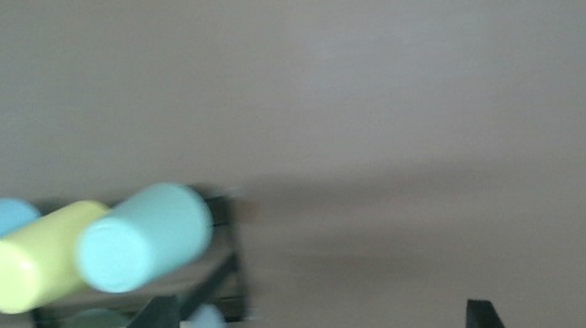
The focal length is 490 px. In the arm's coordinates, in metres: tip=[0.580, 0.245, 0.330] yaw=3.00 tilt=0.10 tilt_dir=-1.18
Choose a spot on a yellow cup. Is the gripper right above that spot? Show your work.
Yellow cup: at (25, 269)
Spot straight below the gripper: (362, 180)
Offset right in the image ≈ -0.239 m
Offset up in the image ≈ -0.041 m
Image right, in the arm's axes = (cos(yaw), sin(yaw)) = (cos(3.00), sin(3.00)) = (-0.990, 0.141)
Image up, in the arm's axes = (-sin(yaw), cos(yaw)) = (-0.141, -0.990)
Move = offset right × image right + offset up × image up = -0.239 × (-0.990, 0.141) + (-0.041) × (-0.141, -0.990) = (0.242, 0.007) m
Goal = tip + move = (0.580, 0.245) + (0.242, 0.007) = (0.822, 0.252) m
Distance to move = √(0.242² + 0.007²) = 0.242 m
Lined up (within 0.02 m)? 0.242 ≥ 0.02, so no
